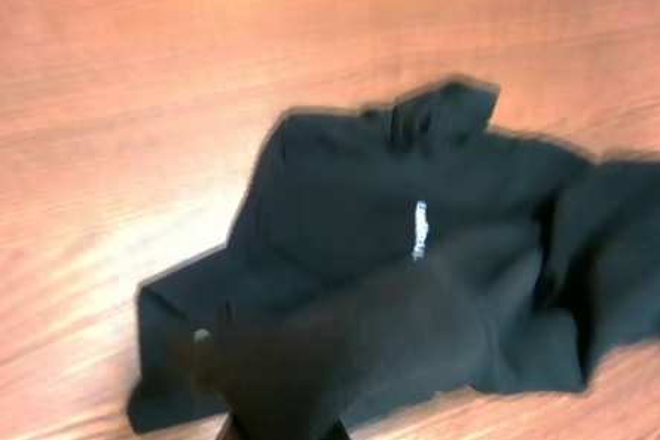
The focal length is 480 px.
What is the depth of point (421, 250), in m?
0.396
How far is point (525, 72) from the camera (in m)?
0.486
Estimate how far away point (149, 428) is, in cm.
32.0
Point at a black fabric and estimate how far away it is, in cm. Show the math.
Location: (587, 253)
Endpoints: (380, 109), (477, 389)
Span in the image = √((477 − 380)² + (389 − 109)²) = 296 px
True span ≈ 24.3 cm
Depth = focal length × true span / span in the image = 480 × 24.3 / 296 = 39.4 cm
